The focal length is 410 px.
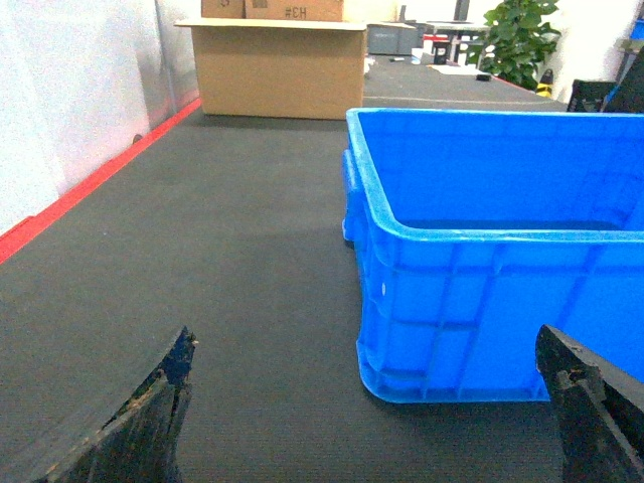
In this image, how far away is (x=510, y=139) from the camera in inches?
21.69

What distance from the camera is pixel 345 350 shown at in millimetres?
399

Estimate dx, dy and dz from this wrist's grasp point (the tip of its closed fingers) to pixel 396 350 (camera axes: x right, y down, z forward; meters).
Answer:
(0.042, 0.056, 0.221)

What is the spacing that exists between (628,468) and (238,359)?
349 mm

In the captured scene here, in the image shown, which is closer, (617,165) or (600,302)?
(600,302)

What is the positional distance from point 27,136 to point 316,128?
64.7 cm

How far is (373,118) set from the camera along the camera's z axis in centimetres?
53.0

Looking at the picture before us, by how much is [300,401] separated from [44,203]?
0.596m

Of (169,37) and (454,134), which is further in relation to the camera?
(169,37)

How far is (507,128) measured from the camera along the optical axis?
543mm

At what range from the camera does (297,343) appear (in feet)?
1.333

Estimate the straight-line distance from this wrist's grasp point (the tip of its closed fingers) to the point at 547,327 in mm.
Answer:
45

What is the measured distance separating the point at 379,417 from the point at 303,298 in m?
0.169

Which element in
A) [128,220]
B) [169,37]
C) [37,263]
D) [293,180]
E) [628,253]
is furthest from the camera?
[169,37]

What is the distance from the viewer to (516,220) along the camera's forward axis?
2.020 feet

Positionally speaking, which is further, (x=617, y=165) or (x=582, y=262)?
(x=617, y=165)

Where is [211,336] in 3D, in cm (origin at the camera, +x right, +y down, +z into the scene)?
(-12.2, 8.6, 41.1)

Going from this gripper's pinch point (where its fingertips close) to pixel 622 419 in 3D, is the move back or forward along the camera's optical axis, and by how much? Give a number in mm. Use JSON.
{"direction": "back", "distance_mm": 26}

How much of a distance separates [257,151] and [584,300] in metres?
0.763

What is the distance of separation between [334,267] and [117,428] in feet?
1.487

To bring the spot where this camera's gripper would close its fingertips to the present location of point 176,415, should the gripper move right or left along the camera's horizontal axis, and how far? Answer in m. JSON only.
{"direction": "left", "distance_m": 0.043}

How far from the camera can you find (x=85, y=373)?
369 mm

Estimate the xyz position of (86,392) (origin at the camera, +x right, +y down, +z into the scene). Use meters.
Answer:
(-0.215, 0.123, 0.352)

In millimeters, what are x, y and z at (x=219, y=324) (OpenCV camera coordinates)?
(-119, 76, 427)

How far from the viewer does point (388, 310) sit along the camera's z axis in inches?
11.78

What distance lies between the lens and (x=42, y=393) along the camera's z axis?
0.350 m

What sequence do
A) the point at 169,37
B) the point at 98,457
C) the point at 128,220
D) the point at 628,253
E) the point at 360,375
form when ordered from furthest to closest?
1. the point at 169,37
2. the point at 128,220
3. the point at 360,375
4. the point at 628,253
5. the point at 98,457
